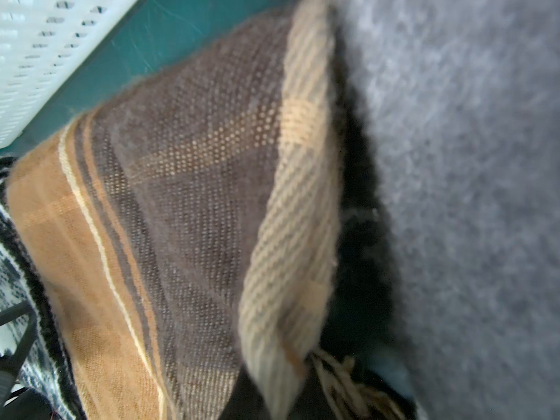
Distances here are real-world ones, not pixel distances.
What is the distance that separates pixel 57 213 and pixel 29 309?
0.135 meters

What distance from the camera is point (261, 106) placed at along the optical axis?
2.55 inches

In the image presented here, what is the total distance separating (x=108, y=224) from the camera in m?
0.110

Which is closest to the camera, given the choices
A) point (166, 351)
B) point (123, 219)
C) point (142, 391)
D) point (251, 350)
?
point (251, 350)

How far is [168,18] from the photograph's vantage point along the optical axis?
0.104 metres

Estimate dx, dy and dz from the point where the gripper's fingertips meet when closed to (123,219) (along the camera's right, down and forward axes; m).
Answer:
(-0.071, -0.046, 0.008)

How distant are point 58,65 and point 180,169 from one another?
0.433 ft

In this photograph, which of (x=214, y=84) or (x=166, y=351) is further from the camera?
(x=166, y=351)

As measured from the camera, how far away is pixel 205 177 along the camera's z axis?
78mm

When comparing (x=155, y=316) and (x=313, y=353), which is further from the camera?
(x=155, y=316)

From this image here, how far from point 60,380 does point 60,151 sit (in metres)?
0.204

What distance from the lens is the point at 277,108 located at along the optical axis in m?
0.062

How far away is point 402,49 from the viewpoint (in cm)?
5.1

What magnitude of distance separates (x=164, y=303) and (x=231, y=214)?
0.067m

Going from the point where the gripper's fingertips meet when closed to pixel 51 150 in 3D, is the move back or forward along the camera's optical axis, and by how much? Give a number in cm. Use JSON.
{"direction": "forward", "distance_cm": 2.1}

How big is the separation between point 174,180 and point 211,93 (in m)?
0.031

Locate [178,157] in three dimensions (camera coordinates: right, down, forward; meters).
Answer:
(-0.035, -0.017, 0.079)

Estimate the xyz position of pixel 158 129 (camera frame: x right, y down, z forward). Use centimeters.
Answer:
(-4.2, -2.6, 7.9)

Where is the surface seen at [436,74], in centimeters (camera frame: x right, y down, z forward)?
(3.1, -2.5, 4.9)

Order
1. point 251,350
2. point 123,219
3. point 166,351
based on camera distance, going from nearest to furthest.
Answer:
point 251,350
point 123,219
point 166,351

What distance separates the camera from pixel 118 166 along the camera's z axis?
3.63 inches

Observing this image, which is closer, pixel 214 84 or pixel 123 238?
pixel 214 84

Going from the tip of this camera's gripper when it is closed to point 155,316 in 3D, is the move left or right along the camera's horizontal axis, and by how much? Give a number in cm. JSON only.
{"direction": "left", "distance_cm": 6.4}

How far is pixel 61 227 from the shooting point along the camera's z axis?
131 mm

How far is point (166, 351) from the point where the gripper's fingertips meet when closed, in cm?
7.0

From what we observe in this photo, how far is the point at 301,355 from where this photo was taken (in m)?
0.069

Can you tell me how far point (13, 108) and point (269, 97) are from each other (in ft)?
0.716
